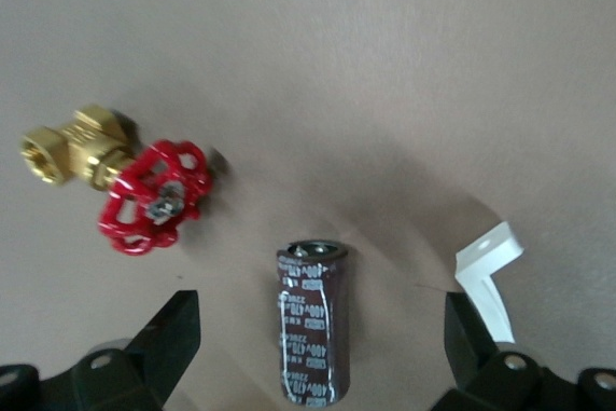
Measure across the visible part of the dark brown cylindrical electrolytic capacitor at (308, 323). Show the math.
Real size ≈ 2.8 cm
Opposite edges: (280, 324), (347, 323)
Size in the image = √((347 − 280)² + (324 − 323)²) = 67 px
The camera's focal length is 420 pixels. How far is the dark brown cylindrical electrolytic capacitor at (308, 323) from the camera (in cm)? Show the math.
Distance from the camera = focal length × real size ÷ size in the image = 420 × 2.8 ÷ 67 = 17.6 cm
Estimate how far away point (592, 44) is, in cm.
16.0
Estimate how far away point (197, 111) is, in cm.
19.5
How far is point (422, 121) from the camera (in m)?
0.176
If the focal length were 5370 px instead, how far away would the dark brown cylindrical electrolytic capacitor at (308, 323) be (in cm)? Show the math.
Distance from the camera = focal length × real size ÷ size in the image = 5370 × 2.8 ÷ 67 = 224.4 cm
